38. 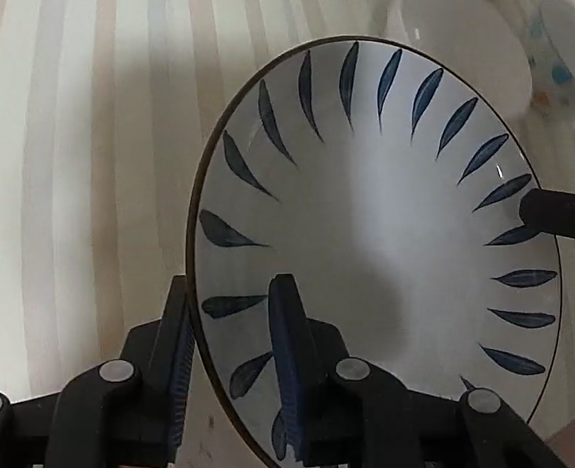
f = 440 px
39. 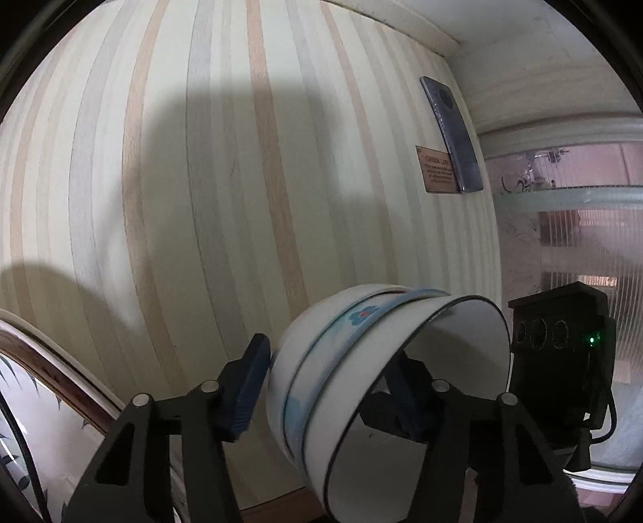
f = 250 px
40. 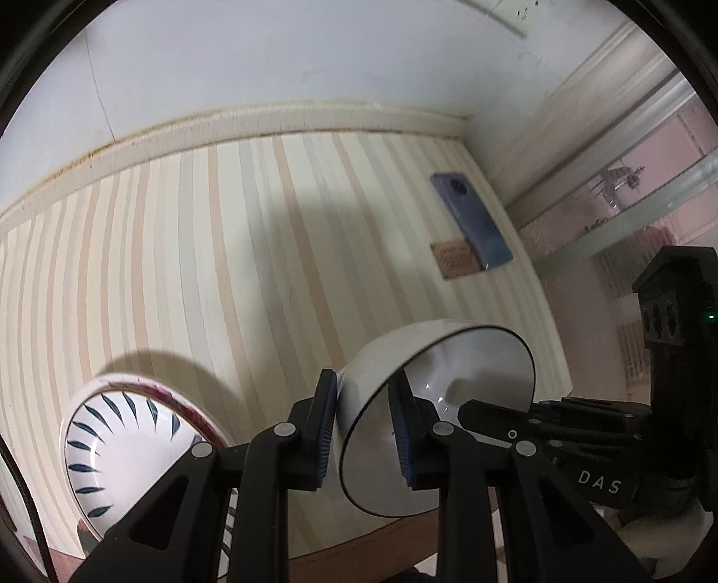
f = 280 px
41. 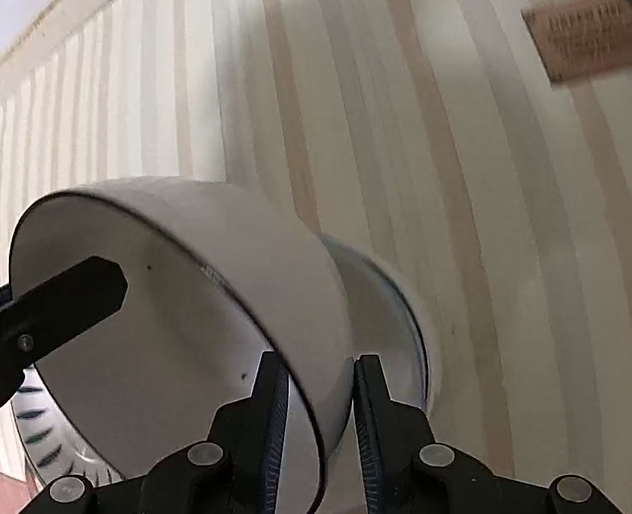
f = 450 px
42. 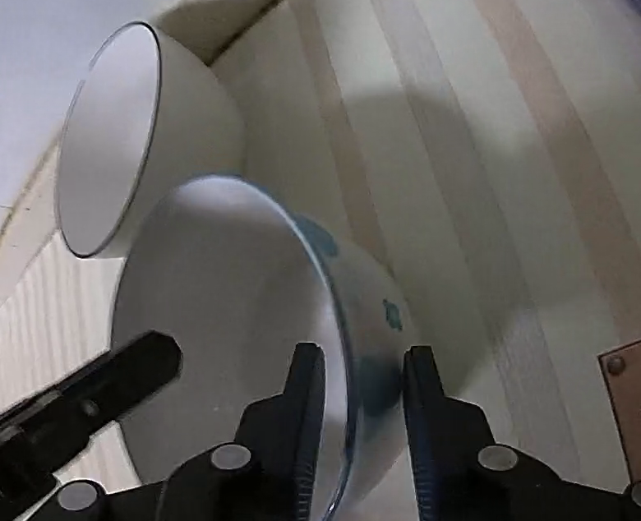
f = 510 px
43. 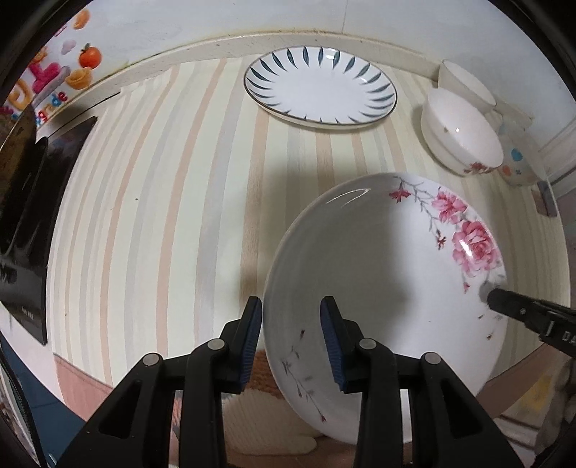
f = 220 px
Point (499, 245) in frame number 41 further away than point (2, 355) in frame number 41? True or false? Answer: True
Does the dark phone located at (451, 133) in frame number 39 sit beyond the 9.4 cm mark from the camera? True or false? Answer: True
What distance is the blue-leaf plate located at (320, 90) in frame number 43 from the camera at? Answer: Close to 22.5 cm.
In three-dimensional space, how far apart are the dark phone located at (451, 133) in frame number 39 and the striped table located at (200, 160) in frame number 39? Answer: approx 26.9 cm
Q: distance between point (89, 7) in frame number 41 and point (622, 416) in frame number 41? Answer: About 52.5 cm, straight-line.
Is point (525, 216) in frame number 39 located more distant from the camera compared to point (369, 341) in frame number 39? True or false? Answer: True
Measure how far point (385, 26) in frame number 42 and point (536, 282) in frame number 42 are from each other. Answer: About 11.5 cm apart.
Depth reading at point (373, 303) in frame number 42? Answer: Close to 12.0 cm.
